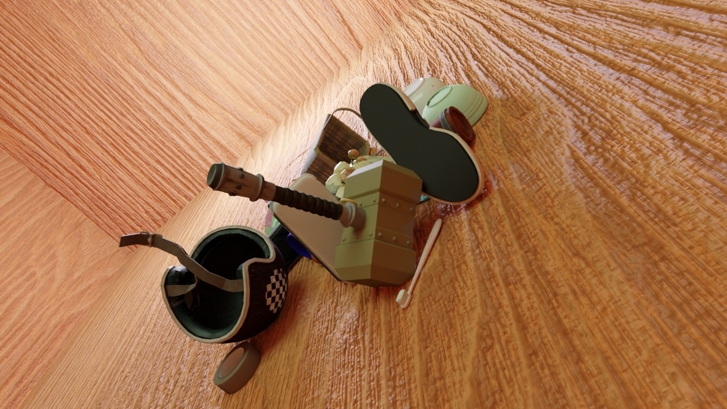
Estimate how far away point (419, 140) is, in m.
0.868
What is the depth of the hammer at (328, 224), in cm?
77.7
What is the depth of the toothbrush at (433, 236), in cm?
80.7
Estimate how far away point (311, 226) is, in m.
0.870
